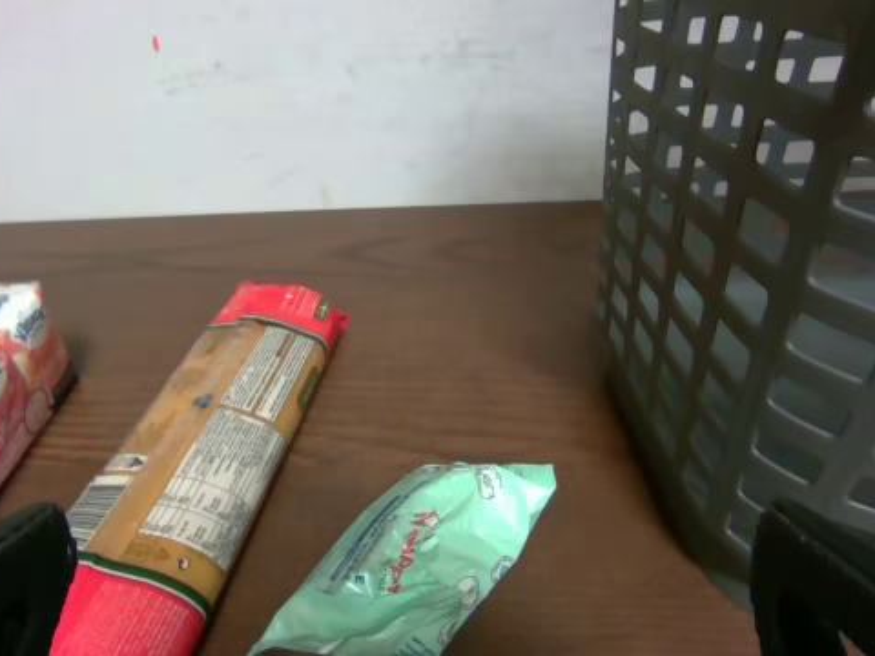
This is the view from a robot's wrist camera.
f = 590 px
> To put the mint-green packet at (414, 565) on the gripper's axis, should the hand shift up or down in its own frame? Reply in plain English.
In the gripper frame, pointing straight at the mint-green packet at (414, 565) requires the gripper to move down.
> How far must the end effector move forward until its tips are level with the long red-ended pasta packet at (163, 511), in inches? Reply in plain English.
Along the gripper's pointing direction, the long red-ended pasta packet at (163, 511) lies ahead of the fingertips by 5.2 in.
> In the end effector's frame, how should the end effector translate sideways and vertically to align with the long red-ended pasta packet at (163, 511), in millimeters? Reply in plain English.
In the gripper's frame, pointing the fingers straight at the long red-ended pasta packet at (163, 511) calls for a shift of 86 mm to the left and 119 mm down.
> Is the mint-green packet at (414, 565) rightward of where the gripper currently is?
Yep
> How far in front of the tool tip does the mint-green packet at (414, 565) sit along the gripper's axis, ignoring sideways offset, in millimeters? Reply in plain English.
The forward offset of the mint-green packet at (414, 565) from the gripper's fingertips along the approach axis is 89 mm.
